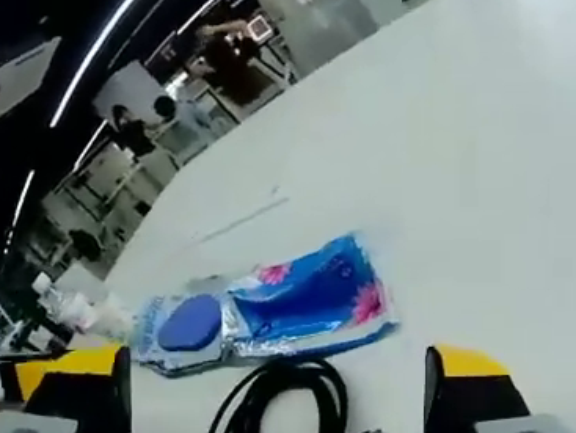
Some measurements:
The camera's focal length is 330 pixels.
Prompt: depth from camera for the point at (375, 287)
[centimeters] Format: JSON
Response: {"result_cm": 23}

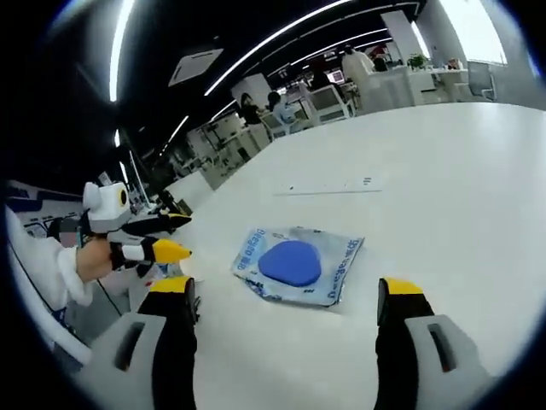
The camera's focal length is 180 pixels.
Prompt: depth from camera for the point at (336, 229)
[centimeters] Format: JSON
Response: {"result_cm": 29}

